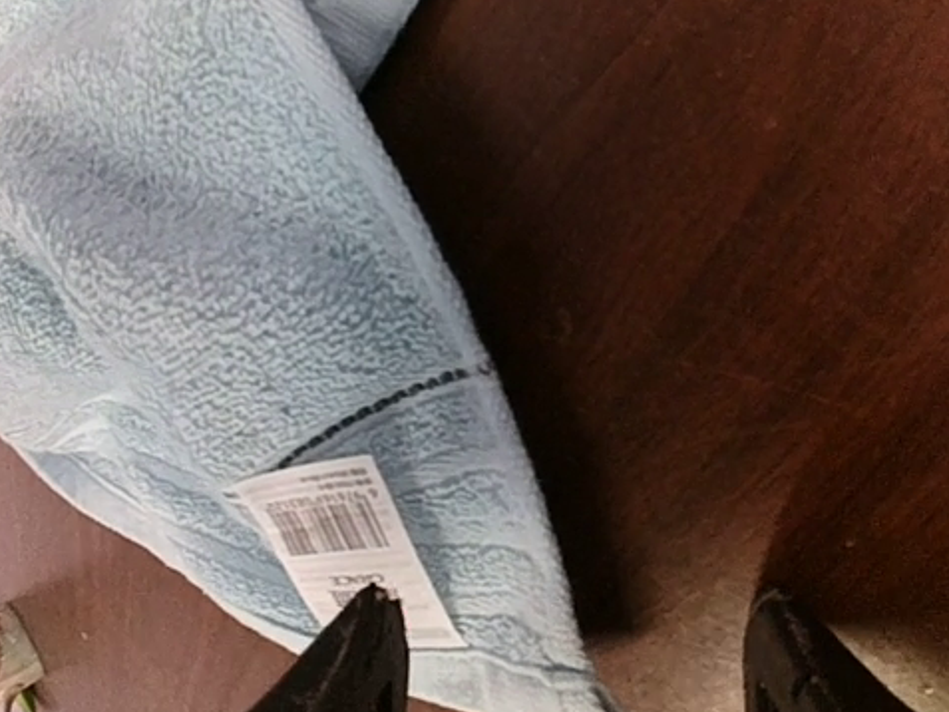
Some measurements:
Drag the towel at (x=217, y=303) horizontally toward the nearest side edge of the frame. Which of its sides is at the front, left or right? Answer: Left.
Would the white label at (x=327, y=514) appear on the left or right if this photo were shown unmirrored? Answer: Left.
